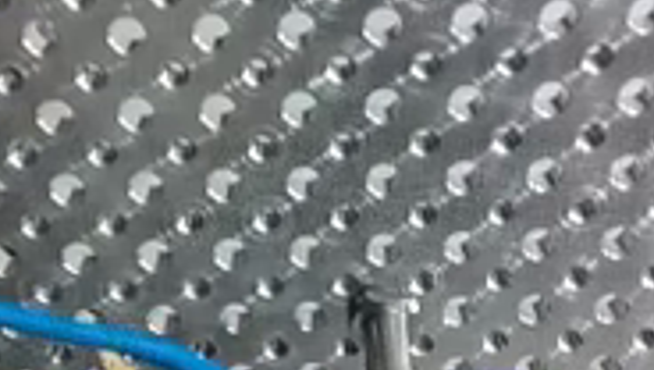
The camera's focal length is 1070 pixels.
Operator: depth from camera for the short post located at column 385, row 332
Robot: approx. 26.7 cm
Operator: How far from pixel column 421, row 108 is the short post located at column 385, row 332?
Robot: approx. 5.7 cm
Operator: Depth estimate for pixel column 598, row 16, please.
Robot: approx. 24.6 cm
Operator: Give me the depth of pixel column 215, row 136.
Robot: approx. 25.8 cm
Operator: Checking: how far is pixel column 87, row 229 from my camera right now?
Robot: approx. 26.9 cm
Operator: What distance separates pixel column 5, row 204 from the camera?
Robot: approx. 26.6 cm
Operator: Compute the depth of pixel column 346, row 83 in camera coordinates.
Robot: approx. 25.2 cm
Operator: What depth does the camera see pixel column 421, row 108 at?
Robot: approx. 25.5 cm
